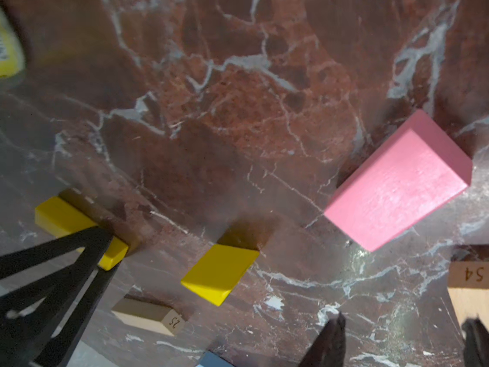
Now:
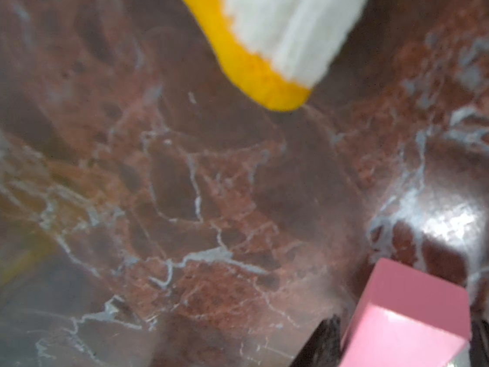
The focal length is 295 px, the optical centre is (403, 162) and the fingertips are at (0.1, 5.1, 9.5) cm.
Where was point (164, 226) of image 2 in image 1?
[217, 22]
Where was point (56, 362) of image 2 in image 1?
[70, 160]
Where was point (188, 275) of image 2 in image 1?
[223, 80]
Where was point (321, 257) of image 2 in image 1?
[347, 83]
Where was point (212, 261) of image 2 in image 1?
[250, 69]
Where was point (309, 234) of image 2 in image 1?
[344, 55]
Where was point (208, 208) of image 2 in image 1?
[263, 9]
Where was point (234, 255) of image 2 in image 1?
[272, 65]
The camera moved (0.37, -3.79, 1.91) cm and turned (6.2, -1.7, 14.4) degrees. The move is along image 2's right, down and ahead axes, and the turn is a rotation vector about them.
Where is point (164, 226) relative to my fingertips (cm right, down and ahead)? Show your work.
Same point in image 1: (217, 22)
Lens distortion: small, but non-square pixels can throw off triangulation
Estimated depth ≈ 9.6 cm
Right of the camera = (x − centre x) × depth / focal length = (164 − 403) × 9.6 / 295 = -7.8 cm
Down from the camera = (y − centre y) × depth / focal length = (226 − 162) × 9.6 / 295 = 2.1 cm
Offset = (right, down, depth) − fingertips = (-7.8, 2.1, 9.6) − (0.1, 5.1, 9.5) = (-7.9, -3.0, 0.1) cm
Is that point where the fingertips would close? no
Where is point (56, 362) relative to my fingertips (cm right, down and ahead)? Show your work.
Same point in image 1: (70, 160)
Lens distortion: small, but non-square pixels can throw off triangulation
Estimated depth ≈ 17.3 cm
Right of the camera ≈ -20.5 cm
Down from the camera ≈ 11.0 cm
Offset = (right, down, depth) − fingertips = (-20.5, 11.0, 17.3) − (0.1, 5.1, 9.5) = (-20.6, 5.9, 7.8) cm
Is that point where the fingertips would close? no
